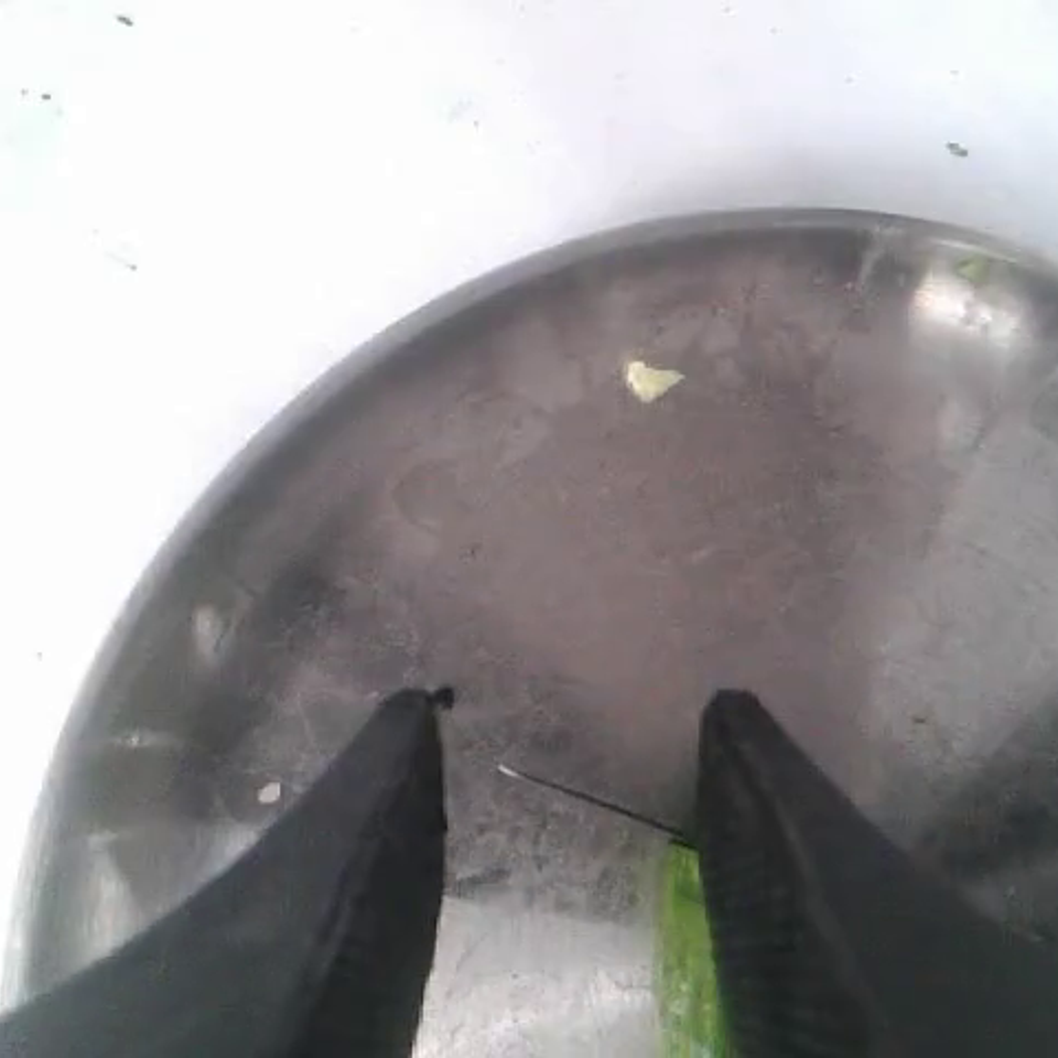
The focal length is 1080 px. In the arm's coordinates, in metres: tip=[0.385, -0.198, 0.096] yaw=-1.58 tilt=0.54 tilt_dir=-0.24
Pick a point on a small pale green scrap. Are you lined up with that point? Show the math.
Small pale green scrap: at (646, 380)
Going straight down, the gripper lands at: (508, 727)
Gap right in the picture ≈ 0.025 m
Gap up in the picture ≈ 0.065 m
Picture right, in the arm's axes = (cos(yaw), sin(yaw)) = (cos(-1.58), sin(-1.58)) = (-0.009, -1.000)
Picture up, in the arm's axes = (-sin(yaw), cos(yaw)) = (1.000, -0.009)
Move = gap right * picture right + gap up * picture up = 0.025 * (-0.009, -1.000) + 0.065 * (1.000, -0.009) = (0.065, -0.026) m
New position = tip + move = (0.385, -0.198) + (0.065, -0.026) = (0.450, -0.224) m
Length of the move = sqrt(0.065^2 + (-0.026)^2) = 0.070 m
Lined up (within 0.02 m)? 0.070 >= 0.02, so no
